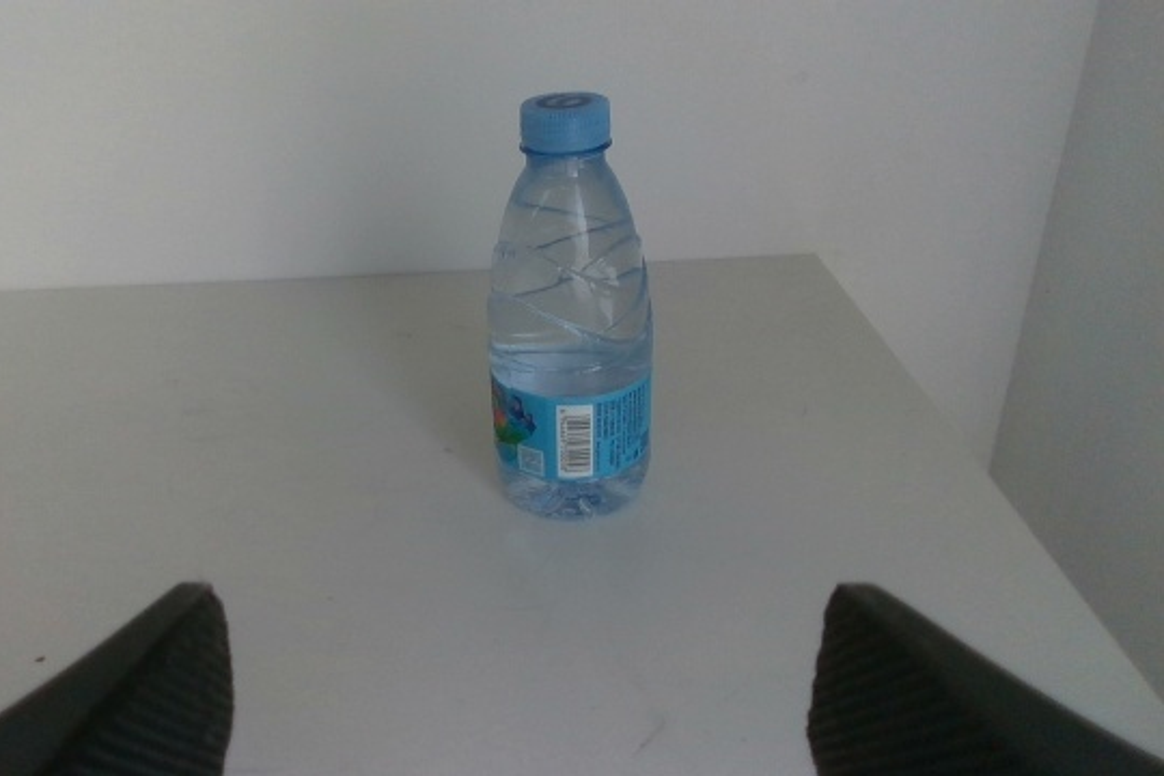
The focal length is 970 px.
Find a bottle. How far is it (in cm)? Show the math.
Position in the image: (567, 279)
Opposite edges: (570, 93), (570, 518)
Span in the image = 518 − 93 = 425 px
Physical span ≈ 16.7 cm
Distance = focal length × physical span / span in the image = 970 × 16.7 / 425 = 38.1 cm
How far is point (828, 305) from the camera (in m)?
0.574
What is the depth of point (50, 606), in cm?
37.7
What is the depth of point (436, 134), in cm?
60.2
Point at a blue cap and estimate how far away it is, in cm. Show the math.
Position in the image: (563, 117)
Opposite edges: (520, 123), (608, 123)
Span in the image = 608 − 520 = 88 px
Physical span ≈ 3.0 cm
Distance = focal length × physical span / span in the image = 970 × 3.0 / 88 = 33.1 cm
